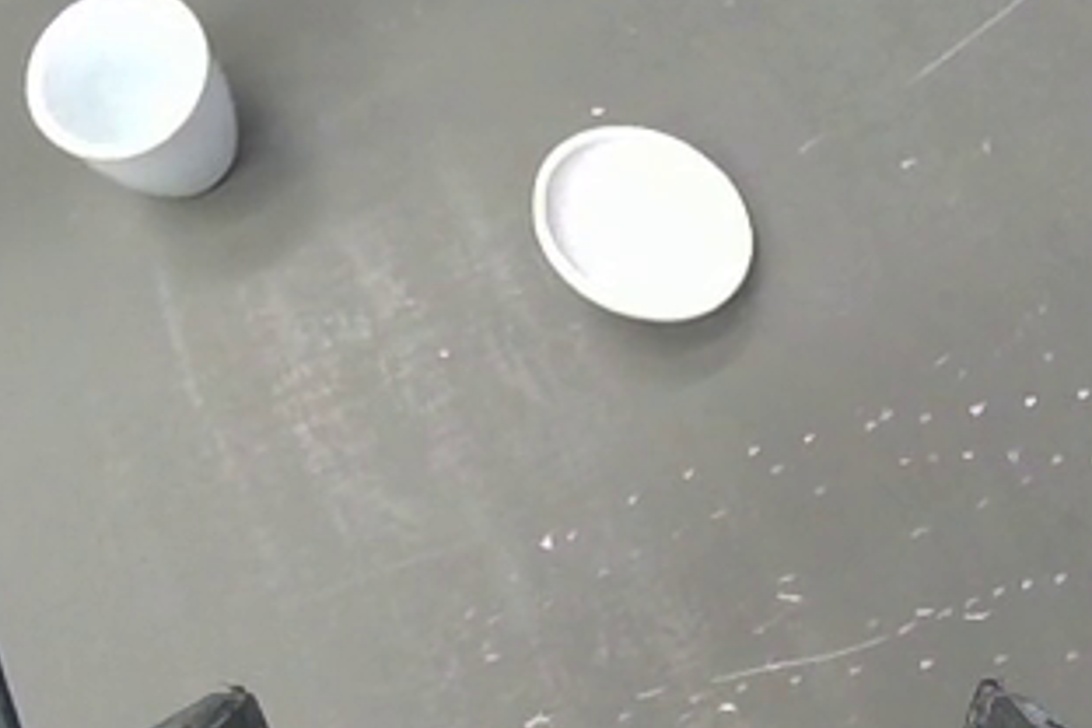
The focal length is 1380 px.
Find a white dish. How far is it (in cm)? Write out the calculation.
Pixel: (649, 222)
Edges: (533, 225), (750, 225)
Size in the image = 750 − 533 = 217 px
Real size ≈ 5.2 cm
Distance = focal length × real size ÷ size in the image = 1380 × 5.2 ÷ 217 = 33.1 cm
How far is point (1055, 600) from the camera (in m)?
0.299
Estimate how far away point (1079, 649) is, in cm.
29.5
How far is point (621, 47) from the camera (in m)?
0.348
